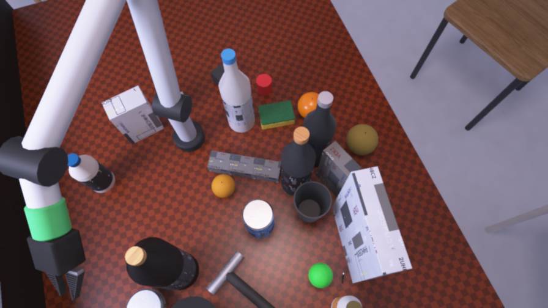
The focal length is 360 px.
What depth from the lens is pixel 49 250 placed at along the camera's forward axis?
577 mm

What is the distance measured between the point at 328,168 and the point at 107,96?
0.70 meters

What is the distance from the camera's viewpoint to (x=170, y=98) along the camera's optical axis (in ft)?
2.62

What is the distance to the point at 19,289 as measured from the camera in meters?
0.79

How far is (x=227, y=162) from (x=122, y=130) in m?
0.29

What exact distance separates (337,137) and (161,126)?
1.644ft

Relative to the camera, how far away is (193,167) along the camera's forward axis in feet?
3.25

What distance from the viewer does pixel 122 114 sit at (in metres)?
0.89

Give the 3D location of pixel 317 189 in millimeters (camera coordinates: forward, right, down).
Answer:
(885, 107, 88)

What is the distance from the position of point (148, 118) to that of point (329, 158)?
49.3 centimetres

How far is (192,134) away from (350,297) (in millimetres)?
557

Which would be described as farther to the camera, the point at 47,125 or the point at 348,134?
the point at 348,134

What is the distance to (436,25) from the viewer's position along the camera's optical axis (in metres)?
2.04

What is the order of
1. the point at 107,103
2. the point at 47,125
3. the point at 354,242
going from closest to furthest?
the point at 47,125 → the point at 354,242 → the point at 107,103

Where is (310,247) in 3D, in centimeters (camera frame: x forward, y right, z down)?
(90.5, 9.1, 23.4)

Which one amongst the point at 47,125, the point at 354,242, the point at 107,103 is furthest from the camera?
the point at 107,103

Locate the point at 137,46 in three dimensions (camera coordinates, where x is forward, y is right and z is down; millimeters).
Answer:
(1152, -434, -342)

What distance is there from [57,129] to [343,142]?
2.296 feet

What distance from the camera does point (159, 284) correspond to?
0.68m

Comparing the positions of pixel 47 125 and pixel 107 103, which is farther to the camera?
pixel 107 103

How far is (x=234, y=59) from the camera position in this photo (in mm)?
771

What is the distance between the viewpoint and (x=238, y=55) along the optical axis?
1.13m

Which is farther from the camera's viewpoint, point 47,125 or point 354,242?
point 354,242
